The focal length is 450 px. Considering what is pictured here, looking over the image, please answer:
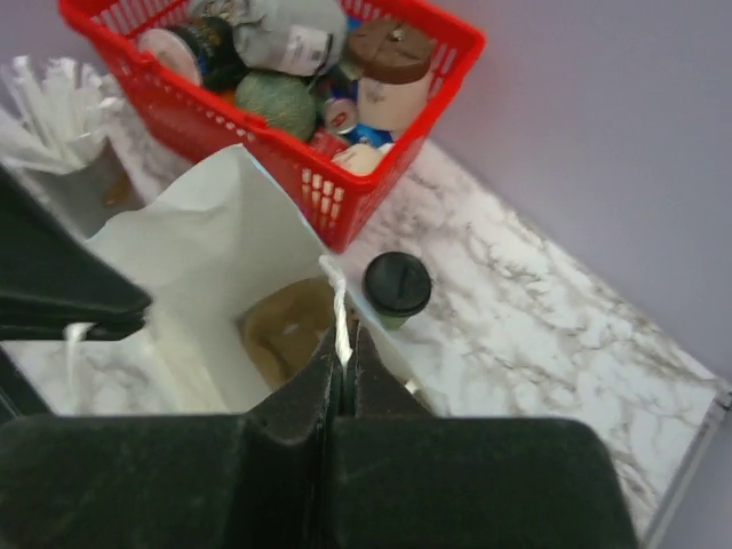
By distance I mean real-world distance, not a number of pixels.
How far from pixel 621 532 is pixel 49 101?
68.8 cm

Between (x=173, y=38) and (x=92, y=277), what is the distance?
1.832ft

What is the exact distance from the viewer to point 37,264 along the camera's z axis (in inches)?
4.89

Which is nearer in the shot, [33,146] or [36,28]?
[33,146]

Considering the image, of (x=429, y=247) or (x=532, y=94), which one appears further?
(x=429, y=247)

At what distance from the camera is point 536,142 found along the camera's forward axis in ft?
2.189

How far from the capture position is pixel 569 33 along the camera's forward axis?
0.534 m

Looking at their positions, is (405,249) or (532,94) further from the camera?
(405,249)

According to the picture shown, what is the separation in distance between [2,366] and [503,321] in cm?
69.3

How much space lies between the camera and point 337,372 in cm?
10.3

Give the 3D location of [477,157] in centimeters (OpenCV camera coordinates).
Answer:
(18.7, -20.7, 77.5)

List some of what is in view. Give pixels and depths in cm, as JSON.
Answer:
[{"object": "takeout coffee", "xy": [397, 287], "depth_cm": 56.3}]

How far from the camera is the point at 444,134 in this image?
795mm

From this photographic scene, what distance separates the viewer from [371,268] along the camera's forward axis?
0.572m

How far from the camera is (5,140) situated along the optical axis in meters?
0.518

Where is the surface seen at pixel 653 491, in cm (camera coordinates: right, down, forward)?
(39.3, 29.6, 61.2)

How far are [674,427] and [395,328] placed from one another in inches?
17.20

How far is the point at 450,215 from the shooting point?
2.496 feet
